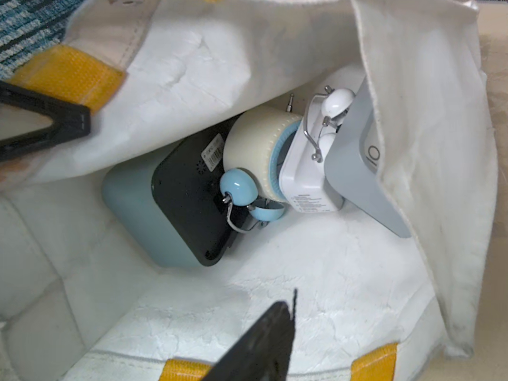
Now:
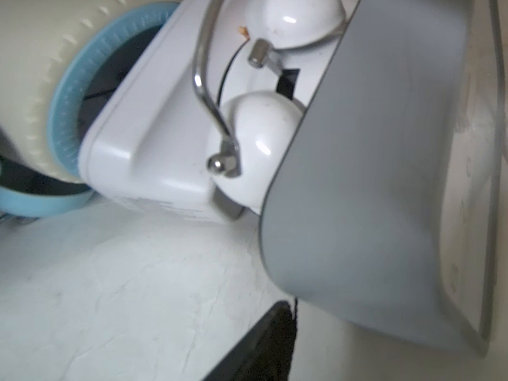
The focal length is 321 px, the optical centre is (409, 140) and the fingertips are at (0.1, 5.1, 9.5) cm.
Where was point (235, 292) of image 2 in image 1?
[339, 236]
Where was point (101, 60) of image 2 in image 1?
[280, 148]
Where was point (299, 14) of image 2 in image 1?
[338, 102]
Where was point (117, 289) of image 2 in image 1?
[296, 241]
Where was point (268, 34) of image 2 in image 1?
[328, 114]
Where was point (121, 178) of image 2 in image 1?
[292, 188]
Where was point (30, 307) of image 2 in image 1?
[270, 251]
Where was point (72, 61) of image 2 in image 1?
[272, 149]
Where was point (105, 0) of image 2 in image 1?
[279, 125]
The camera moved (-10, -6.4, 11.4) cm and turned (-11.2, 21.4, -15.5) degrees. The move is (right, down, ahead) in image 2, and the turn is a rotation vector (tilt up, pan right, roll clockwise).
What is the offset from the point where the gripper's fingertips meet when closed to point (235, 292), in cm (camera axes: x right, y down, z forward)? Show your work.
In image 1: (339, 236)
Lens distortion: small
Corrected for the turn = (339, 236) rotated by (11.2, -21.4, 15.5) degrees = (182, 139)
Shift in y = 139 − 292 = -153 px
Pixels from centre = 139 − 140 = -1 px
Depth = (focal length × move down − pixels from centre × move ahead) / shift = (321 × (-6.4) − (-1) × 11.4) / (-153) = (-2054.4 − (-11.4)) / (-153) = -2043 / (-153) = 13.4 cm
Right of the camera ≈ -7.3 cm
Down from the camera ≈ 5.9 cm
From the fingertips = (right, down, depth) − fingertips = (-7.3, 5.9, 13.4) − (0.1, 5.1, 9.5) = (-7.4, 0.8, 3.9) cm
Is that point where the fingertips would close? no
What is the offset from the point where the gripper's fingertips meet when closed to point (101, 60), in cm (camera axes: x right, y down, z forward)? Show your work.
In image 1: (280, 148)
Lens distortion: small, but non-square pixels can throw off triangulation
Depth by eye ≈ 10.0 cm
Right of the camera ≈ -9.6 cm
Down from the camera ≈ -2.3 cm
From the fingertips = (right, down, depth) − fingertips = (-9.6, -2.3, 10.0) − (0.1, 5.1, 9.5) = (-9.7, -7.4, 0.5) cm
Is that point where the fingertips would close? no
